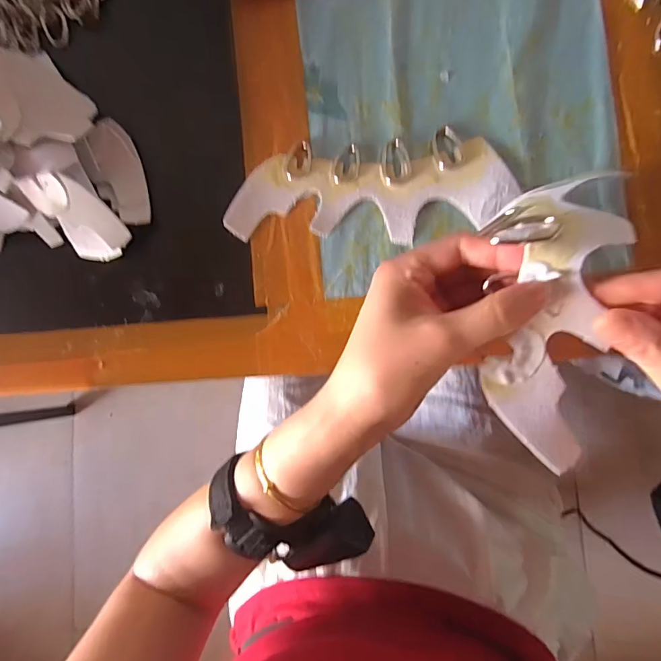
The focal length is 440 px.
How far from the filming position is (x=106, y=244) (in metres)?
0.33

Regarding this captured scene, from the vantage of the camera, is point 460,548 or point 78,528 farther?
point 78,528

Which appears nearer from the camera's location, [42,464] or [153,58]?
[153,58]

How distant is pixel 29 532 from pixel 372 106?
1.31 meters

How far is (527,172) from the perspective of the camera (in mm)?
297

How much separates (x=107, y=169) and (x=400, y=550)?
383mm

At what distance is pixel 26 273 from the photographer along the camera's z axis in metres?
0.35

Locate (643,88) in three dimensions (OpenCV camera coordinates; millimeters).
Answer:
(208, -161, 294)

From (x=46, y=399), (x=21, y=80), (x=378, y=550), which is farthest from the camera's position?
(x=46, y=399)

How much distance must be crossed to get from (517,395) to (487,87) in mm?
215

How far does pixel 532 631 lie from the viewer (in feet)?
1.23

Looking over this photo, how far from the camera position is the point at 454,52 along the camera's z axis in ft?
1.02

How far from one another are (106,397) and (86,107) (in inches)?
38.89

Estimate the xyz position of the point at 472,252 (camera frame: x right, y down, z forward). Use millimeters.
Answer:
(73, -40, 228)

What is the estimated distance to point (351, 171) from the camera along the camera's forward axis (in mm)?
316

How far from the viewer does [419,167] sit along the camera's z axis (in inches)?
12.10

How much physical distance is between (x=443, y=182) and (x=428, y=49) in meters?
0.10

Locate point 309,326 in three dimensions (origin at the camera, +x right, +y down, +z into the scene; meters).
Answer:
(-0.015, -0.003, 0.312)

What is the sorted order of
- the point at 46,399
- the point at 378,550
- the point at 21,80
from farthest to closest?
the point at 46,399, the point at 378,550, the point at 21,80

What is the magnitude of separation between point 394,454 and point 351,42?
37.0 centimetres

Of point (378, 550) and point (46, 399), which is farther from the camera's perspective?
point (46, 399)

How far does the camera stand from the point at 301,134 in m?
0.33

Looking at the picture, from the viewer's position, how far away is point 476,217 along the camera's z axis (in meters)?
0.30
